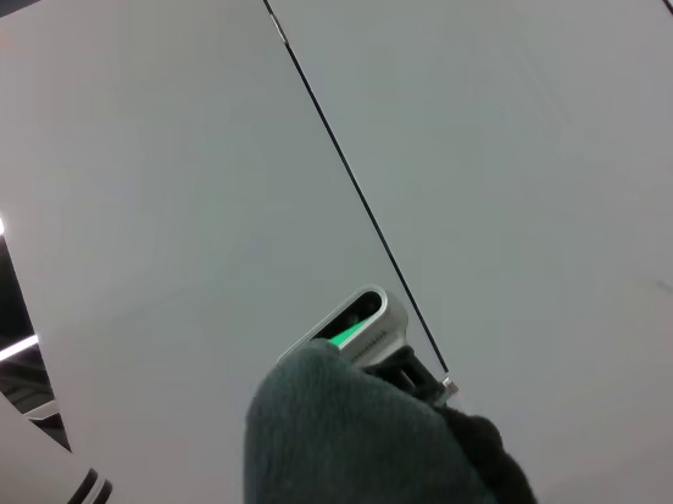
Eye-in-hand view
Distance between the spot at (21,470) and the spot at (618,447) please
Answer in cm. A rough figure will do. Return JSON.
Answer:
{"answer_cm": 55}
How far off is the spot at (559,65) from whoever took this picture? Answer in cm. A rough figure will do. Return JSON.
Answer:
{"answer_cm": 84}
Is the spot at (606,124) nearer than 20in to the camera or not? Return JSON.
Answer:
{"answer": false}
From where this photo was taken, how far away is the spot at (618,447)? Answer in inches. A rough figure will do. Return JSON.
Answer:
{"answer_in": 29}
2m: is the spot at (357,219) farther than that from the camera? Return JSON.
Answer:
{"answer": false}
